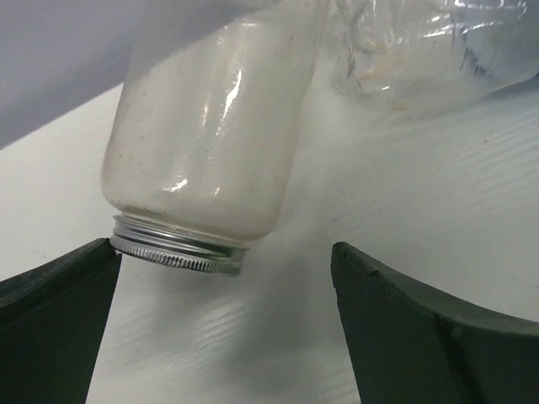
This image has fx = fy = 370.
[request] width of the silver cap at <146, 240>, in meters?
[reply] 0.012 meters.
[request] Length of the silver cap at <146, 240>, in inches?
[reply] 1.9 inches.
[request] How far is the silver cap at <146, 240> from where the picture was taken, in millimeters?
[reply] 126 millimeters.
